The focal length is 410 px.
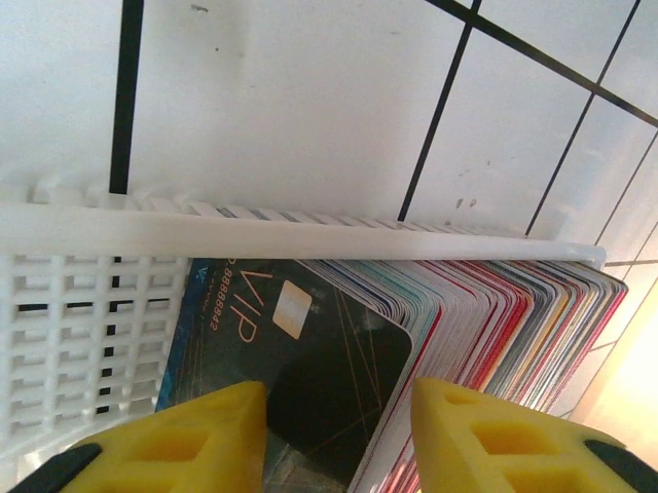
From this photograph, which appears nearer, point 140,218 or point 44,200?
point 140,218

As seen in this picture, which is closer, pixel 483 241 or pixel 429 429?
pixel 429 429

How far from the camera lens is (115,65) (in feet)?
0.28

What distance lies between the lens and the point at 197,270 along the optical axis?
0.11 metres

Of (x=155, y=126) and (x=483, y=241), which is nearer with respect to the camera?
(x=155, y=126)

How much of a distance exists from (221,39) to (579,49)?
15.6 centimetres

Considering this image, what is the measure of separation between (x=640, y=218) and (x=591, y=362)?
18.3 cm

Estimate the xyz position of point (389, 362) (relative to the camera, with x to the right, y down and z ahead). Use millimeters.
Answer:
(12, 22, 80)

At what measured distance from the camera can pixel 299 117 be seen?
0.12 metres

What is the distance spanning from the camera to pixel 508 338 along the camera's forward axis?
12.2cm

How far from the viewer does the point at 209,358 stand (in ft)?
0.36

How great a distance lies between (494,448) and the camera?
0.07 metres

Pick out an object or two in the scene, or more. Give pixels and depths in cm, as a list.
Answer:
- credit cards [514,298]: 11.6 cm
- dark VIP card [308,349]: 8.7 cm

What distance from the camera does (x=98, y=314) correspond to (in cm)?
10.6

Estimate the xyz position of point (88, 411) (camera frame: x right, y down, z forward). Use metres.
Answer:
(-0.070, 0.047, 0.117)

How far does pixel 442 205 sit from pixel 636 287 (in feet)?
1.11

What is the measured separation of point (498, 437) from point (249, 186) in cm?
8.6

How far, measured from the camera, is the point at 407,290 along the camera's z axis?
0.305 feet
